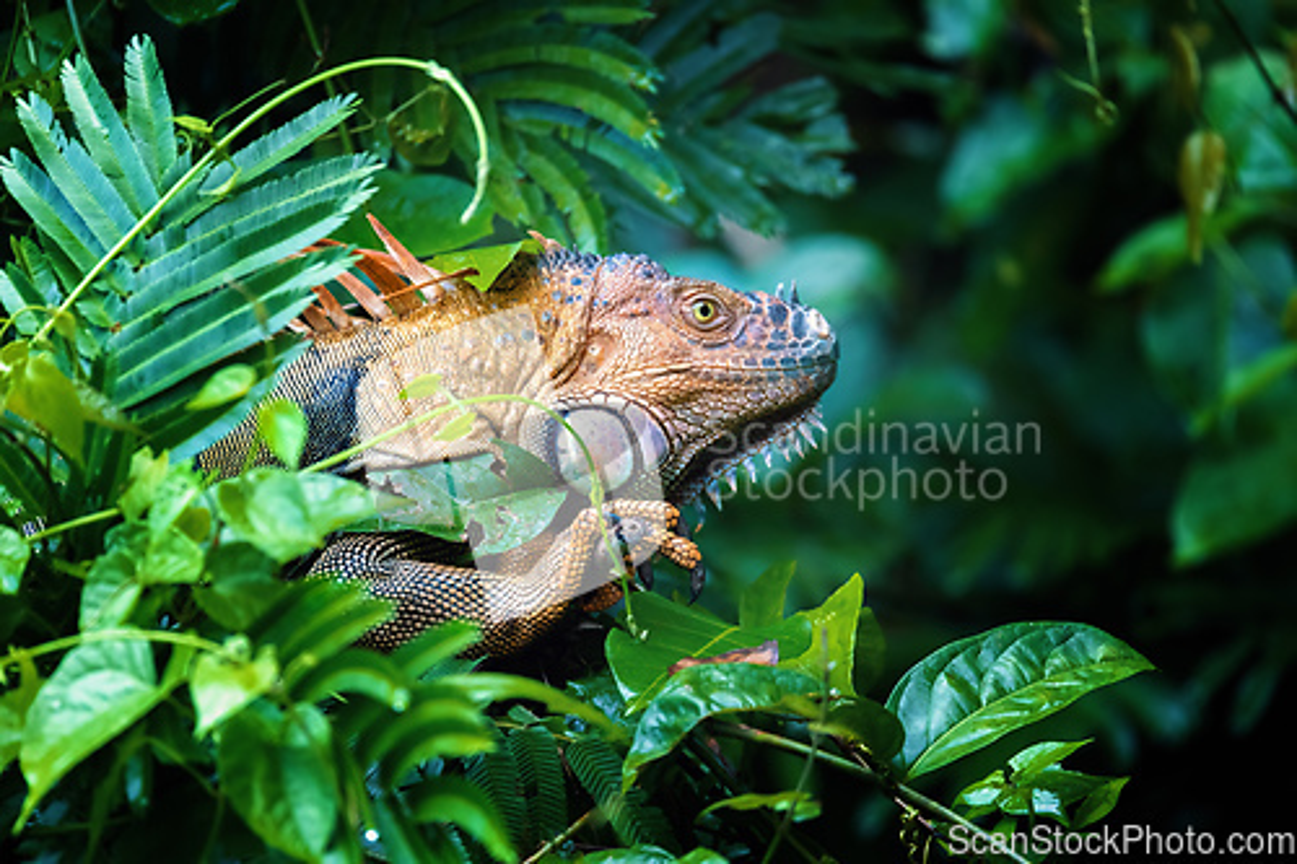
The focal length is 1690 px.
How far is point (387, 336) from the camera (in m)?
0.797
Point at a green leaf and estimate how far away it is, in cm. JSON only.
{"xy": [999, 686], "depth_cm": 72.5}
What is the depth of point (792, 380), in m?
0.802
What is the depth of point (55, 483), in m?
0.664
